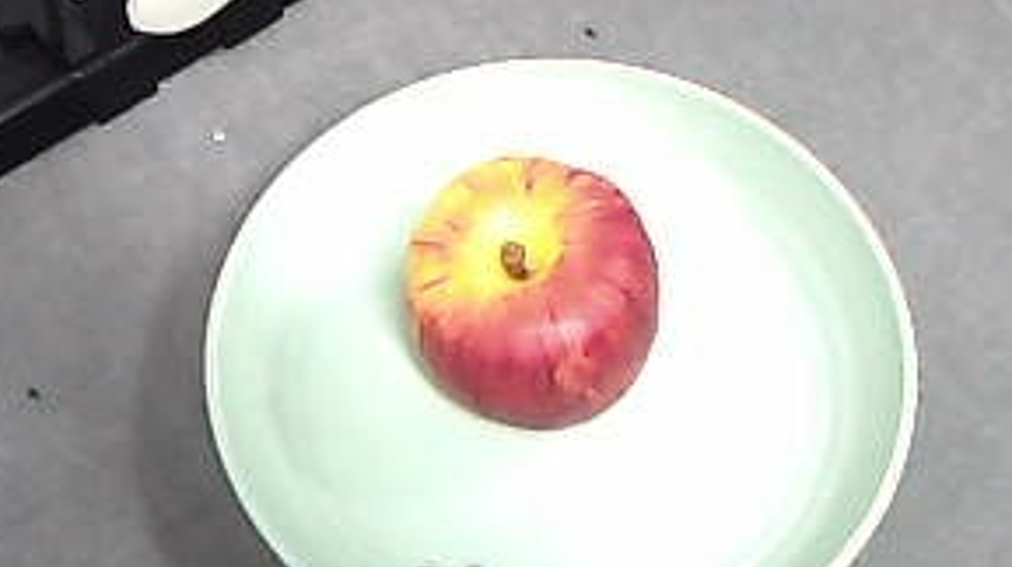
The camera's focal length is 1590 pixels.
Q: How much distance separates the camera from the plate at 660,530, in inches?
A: About 17.4 inches
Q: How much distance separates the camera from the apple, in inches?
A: About 16.4 inches
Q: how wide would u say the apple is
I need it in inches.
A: About 2.7 inches
